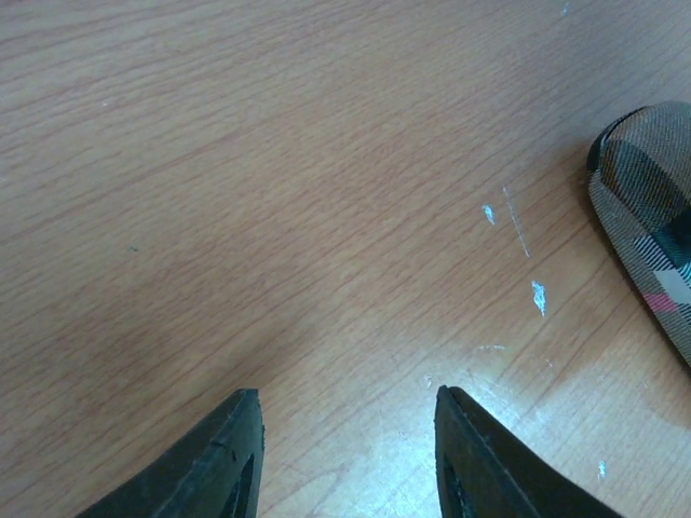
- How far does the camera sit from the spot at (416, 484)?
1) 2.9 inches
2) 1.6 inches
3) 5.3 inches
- 3)
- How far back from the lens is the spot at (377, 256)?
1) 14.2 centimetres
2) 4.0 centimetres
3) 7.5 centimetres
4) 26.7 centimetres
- 1)
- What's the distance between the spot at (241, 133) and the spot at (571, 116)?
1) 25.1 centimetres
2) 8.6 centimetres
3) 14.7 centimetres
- 3)
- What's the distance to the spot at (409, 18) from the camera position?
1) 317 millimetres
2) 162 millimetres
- 2)
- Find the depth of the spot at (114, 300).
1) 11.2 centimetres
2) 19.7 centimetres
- 1)
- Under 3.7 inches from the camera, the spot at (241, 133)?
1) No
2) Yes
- 1)
